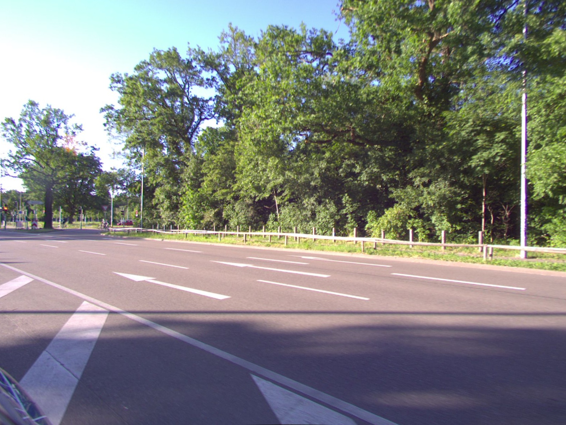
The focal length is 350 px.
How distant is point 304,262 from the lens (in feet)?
40.0

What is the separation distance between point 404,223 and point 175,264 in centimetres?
1244

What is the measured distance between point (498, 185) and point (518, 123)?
868 centimetres

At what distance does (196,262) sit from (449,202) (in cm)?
1351

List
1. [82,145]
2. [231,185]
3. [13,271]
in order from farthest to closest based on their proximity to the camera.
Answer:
[82,145] > [231,185] > [13,271]

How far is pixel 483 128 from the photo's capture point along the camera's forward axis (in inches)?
603

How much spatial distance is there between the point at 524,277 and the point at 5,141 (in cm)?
5996

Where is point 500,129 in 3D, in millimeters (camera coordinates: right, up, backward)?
(9870, 3637, -15779)

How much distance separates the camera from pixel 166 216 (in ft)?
128

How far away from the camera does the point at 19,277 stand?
911 centimetres

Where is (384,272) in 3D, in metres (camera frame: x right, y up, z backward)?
(2.85, -1.63, -9.88)

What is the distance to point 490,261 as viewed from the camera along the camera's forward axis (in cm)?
1155

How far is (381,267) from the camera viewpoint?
35.7ft

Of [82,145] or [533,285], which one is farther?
[82,145]

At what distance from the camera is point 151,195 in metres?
44.1

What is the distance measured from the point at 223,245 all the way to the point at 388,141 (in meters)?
12.2

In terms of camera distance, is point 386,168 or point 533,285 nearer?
point 533,285

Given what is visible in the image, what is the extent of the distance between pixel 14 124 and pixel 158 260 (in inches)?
1920

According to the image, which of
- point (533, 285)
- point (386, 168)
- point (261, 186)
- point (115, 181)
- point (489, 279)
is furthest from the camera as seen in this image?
point (115, 181)

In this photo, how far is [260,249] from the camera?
1827cm

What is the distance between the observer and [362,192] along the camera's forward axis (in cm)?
2361

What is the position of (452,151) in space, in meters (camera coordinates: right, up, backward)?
(8.09, 2.80, -16.60)

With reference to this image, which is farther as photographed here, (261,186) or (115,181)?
(115,181)
